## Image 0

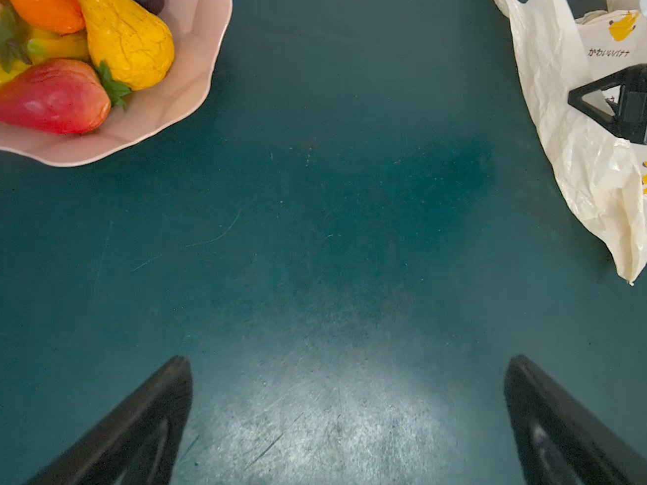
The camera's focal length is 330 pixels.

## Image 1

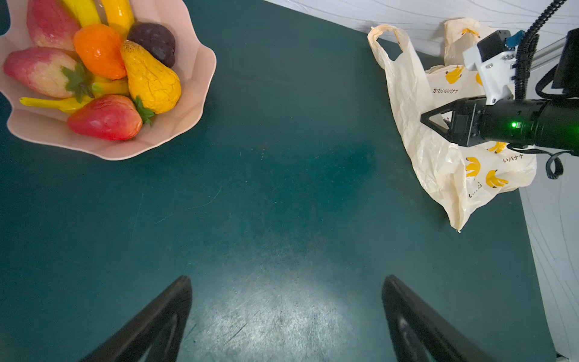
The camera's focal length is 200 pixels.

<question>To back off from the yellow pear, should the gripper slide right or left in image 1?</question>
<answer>right</answer>
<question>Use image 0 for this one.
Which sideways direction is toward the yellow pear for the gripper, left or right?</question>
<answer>left</answer>
